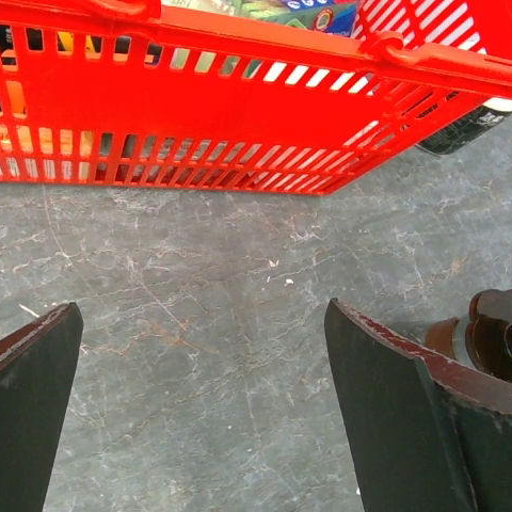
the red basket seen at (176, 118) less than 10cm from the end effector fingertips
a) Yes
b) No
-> b
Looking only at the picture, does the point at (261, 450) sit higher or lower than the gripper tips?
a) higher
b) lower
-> b
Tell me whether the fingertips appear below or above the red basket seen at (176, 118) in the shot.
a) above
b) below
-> b
